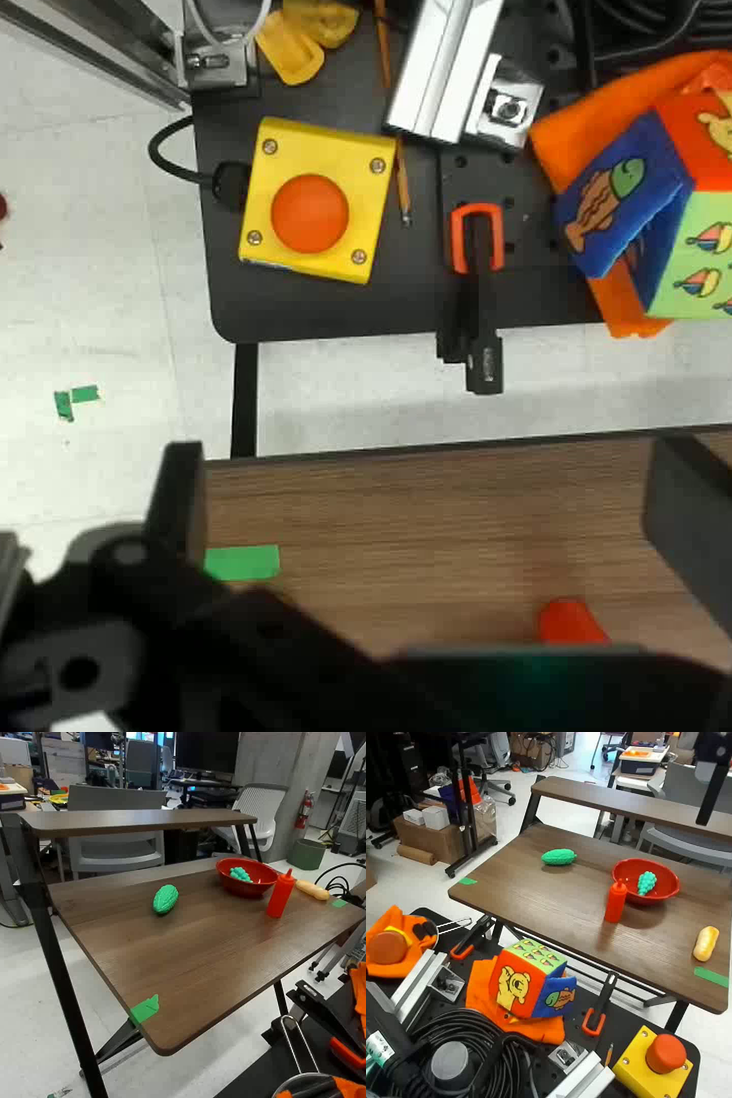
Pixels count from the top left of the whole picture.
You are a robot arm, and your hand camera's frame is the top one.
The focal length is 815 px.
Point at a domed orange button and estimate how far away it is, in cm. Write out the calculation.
Position in the image: (309, 211)
Edges: (270, 214), (349, 214)
Span in pixels = 349 - 270 = 79 px
True span ≈ 3.9 cm
Distance from the camera = focal length × true span / span in pixels = 815 × 3.9 / 79 = 40.2 cm
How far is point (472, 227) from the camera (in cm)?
46.7
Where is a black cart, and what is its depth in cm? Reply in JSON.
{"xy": [326, 309], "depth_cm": 50.9}
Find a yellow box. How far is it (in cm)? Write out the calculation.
Position in the image: (342, 153)
Edges: (302, 274), (330, 129)
Span in pixels = √((330 - 302)² + (274 - 129)²) = 148 px
True span ≈ 7.8 cm
Distance from the camera = focal length × true span / span in pixels = 815 × 7.8 / 148 = 43.0 cm
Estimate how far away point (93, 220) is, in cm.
124.1
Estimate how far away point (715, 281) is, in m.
0.389
